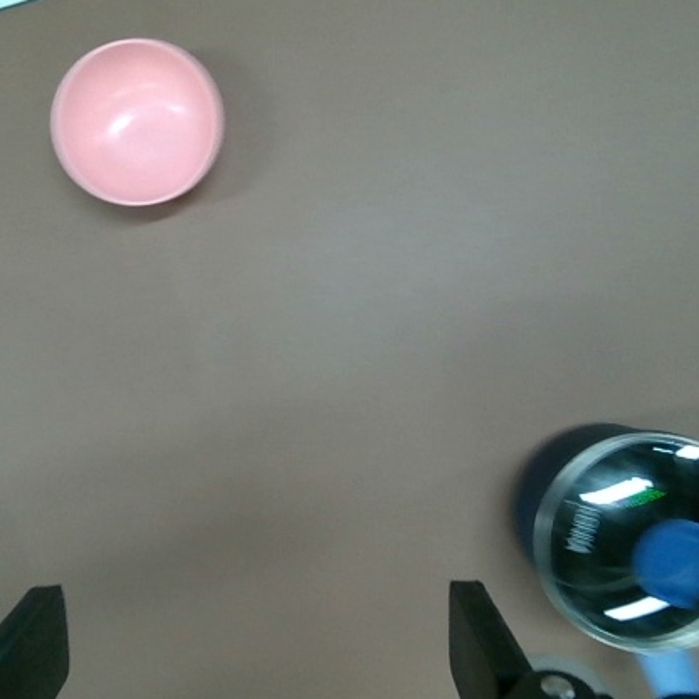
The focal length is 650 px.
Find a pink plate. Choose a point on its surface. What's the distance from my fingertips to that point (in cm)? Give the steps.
Where the fingertips would meet: at (258, 595), depth ≈ 16.4 cm
Pink plate: at (138, 108), depth ≈ 57.3 cm
Ahead = object depth - fingertip depth = 57.3 - 16.4 = 40.9 cm
Right of the fingertips ≈ -13.4 cm
Down from the fingertips ≈ -28.2 cm
Total distance = √(ahead² + right² + down²) = √(40.9² + (-13.4)² + (-28.2)²) = 51.5 cm
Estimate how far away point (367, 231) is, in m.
0.590
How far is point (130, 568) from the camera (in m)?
0.601
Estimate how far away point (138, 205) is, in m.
0.589
